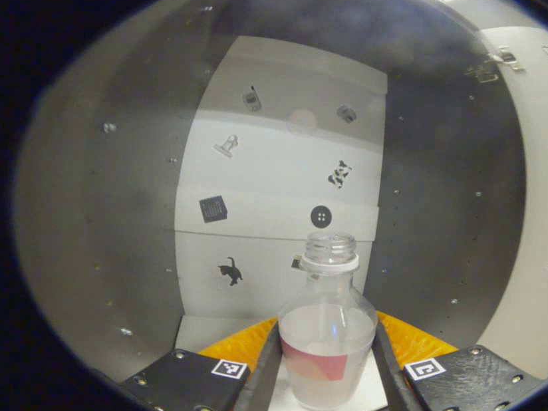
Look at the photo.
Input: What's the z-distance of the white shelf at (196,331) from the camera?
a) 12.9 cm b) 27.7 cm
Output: b)
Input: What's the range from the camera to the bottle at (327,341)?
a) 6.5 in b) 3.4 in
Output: b)
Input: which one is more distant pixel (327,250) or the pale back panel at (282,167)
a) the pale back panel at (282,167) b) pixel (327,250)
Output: a)
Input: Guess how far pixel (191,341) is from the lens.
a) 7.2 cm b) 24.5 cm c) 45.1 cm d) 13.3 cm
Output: b)
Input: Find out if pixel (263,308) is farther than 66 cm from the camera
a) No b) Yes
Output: a)
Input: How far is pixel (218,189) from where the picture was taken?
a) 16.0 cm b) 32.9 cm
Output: b)
